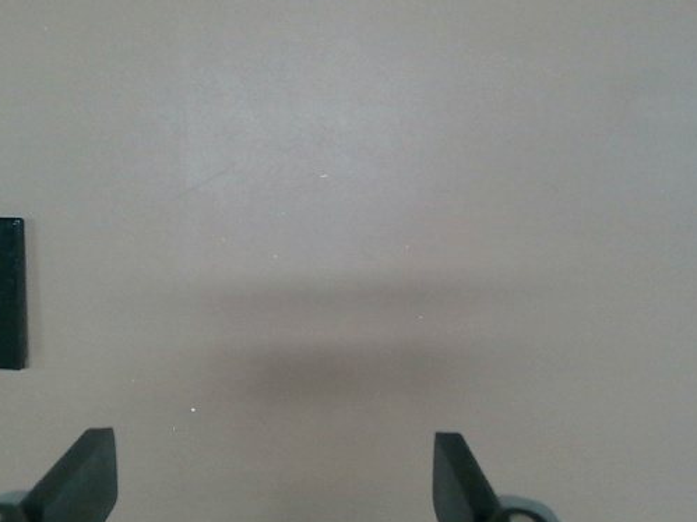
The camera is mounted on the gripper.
Q: What's the straight distance from the spot at (616, 490) over to the spot at (669, 232)? Answer in mm. Number only.
A: 282
Q: please estimate depth for the spot at (535, 137)
Answer in mm. Number only.
A: 548
Q: Which one is less deep in the scene, the spot at (178, 30) or the spot at (616, 490)?
A: spot at (178, 30)
Q: Let me know the depth of the spot at (16, 99). Answer in mm. Number only.
A: 512
